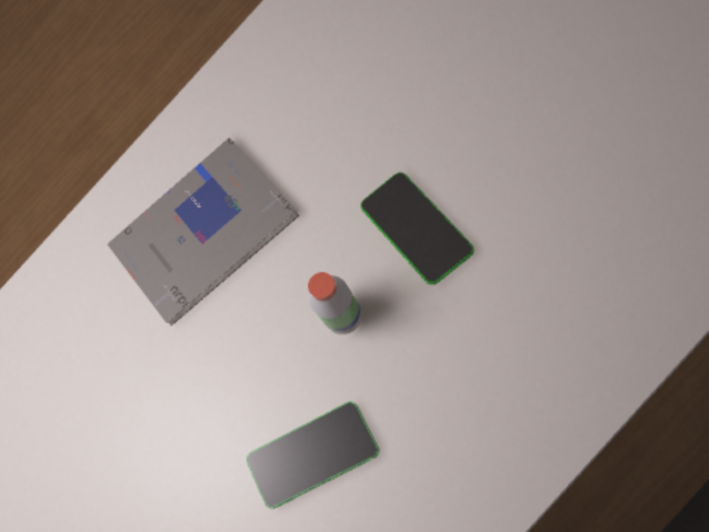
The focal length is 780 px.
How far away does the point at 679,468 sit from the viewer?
1454mm

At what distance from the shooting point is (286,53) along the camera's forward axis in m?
1.108

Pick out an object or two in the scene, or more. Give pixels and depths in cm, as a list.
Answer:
- phone (311, 454): 90.9 cm
- book (202, 230): 102.3 cm
- bottle (334, 302): 86.5 cm

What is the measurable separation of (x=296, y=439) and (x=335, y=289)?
0.655 ft

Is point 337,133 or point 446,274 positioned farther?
point 337,133

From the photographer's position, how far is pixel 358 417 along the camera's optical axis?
91.5 cm

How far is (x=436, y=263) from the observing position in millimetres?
960

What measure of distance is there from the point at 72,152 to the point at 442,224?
50.21 inches

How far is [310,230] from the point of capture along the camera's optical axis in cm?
101.3

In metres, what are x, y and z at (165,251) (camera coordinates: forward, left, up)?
(1.023, 0.252, 0.020)

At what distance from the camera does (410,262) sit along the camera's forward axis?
0.967 metres

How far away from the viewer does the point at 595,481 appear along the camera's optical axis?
1.469 m

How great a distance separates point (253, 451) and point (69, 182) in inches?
47.99

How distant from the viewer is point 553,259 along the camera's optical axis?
94.6 centimetres

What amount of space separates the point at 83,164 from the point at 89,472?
113.4 centimetres

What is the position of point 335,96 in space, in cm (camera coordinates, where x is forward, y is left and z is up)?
(107.0, 2.7, 22.7)

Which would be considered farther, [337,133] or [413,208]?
[337,133]
